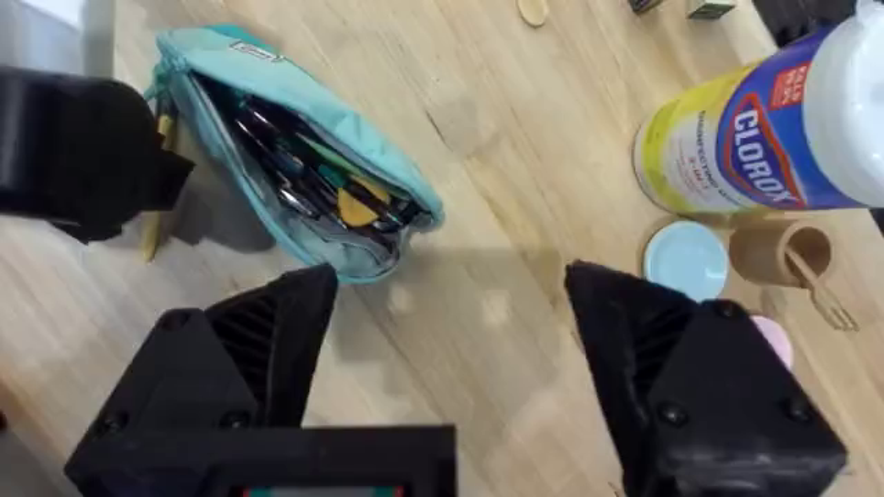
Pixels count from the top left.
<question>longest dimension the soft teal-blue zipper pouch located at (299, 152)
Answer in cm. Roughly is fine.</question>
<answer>around 22 cm</answer>
